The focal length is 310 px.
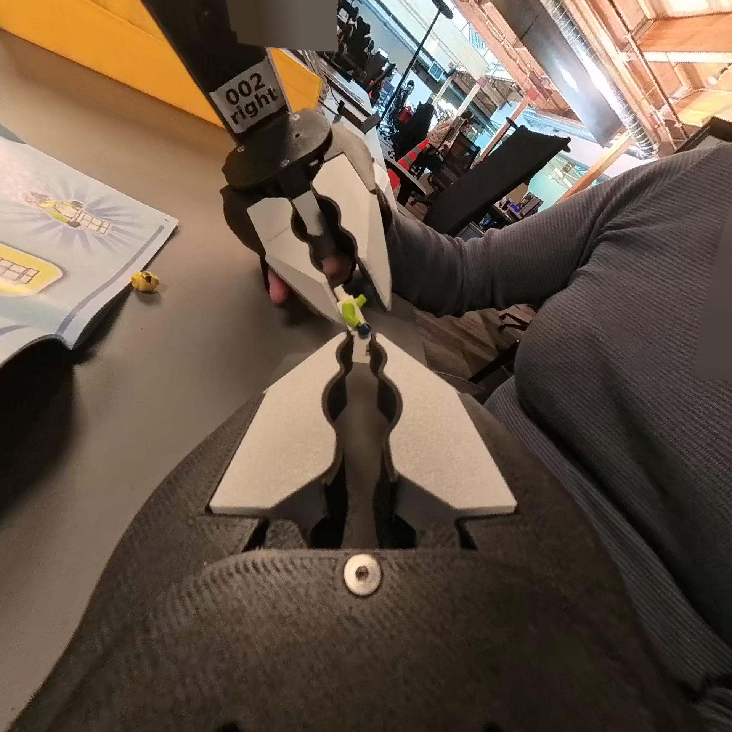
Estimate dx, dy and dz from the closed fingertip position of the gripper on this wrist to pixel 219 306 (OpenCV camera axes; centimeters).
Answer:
(-9.5, -2.3, 4.6)

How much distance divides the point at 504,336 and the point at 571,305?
9.706ft

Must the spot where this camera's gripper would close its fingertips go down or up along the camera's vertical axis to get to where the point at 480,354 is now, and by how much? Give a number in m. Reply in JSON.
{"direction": "up", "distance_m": 0.072}

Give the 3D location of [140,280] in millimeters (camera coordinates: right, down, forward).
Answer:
(-122, -46, 166)

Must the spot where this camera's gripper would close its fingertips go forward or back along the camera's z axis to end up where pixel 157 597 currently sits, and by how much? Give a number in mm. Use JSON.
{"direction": "back", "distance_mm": 102}

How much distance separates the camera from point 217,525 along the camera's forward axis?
6.1 cm

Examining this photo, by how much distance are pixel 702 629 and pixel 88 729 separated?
312 mm

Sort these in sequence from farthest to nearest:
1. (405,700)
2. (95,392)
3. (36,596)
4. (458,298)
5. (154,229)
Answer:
(458,298) → (154,229) → (95,392) → (36,596) → (405,700)

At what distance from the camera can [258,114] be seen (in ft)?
0.635

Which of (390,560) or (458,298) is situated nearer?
(390,560)

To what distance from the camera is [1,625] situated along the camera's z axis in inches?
3.23

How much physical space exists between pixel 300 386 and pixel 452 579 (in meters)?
0.066

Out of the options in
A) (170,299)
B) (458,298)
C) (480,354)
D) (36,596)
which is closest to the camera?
(36,596)

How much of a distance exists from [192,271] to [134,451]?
0.128 metres

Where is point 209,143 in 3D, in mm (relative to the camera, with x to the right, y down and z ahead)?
(-172, -244, 336)

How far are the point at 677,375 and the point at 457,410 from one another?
21.4 cm

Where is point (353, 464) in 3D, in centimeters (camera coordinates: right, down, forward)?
(-0.8, 5.9, 18.3)

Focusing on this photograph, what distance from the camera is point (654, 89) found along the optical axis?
4.455 meters

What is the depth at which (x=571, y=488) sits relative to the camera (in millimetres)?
246

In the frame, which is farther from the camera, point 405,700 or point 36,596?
point 36,596

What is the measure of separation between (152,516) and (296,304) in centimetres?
20.3

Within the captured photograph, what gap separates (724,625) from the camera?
179 millimetres

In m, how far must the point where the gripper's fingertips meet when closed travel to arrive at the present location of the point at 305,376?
0.056

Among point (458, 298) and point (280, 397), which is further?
point (458, 298)

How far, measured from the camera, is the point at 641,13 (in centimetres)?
429.1

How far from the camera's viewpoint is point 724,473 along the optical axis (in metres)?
0.176

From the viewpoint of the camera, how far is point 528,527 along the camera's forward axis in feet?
0.200
